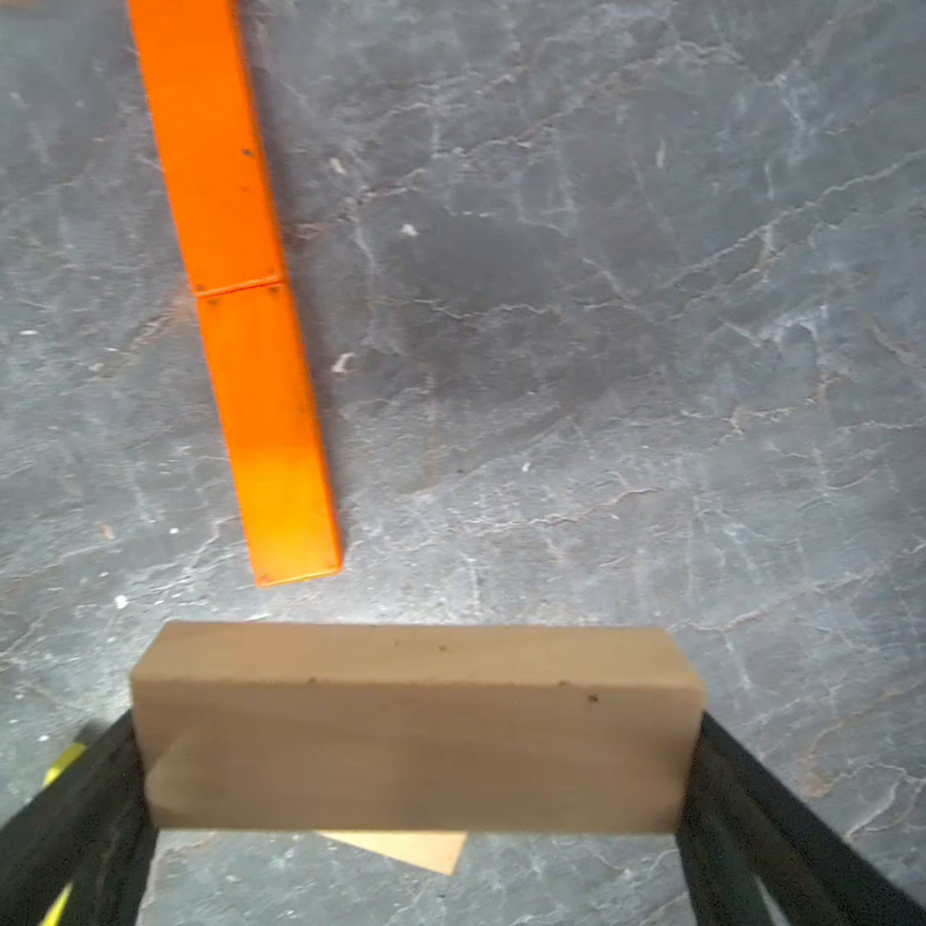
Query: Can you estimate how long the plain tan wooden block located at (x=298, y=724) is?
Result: 0.089 m.
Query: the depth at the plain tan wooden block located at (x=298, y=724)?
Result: 0.082 m.
